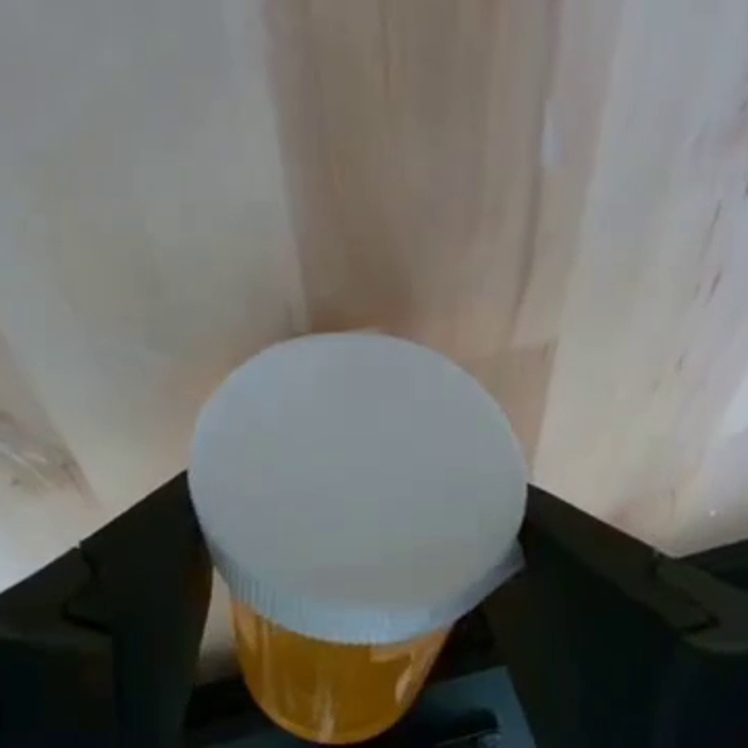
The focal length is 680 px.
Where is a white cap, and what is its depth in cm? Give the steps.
Position in the image: (358, 476)
Edge pixels: (190, 489), (524, 489)
Size in the image = 524 - 190 = 334 px
Physical size: about 4.2 cm
Depth = focal length * physical size / size in the image = 680 * 4.2 / 334 = 8.6 cm
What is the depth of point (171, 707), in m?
0.08
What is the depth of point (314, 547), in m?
0.08
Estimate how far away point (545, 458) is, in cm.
14.3
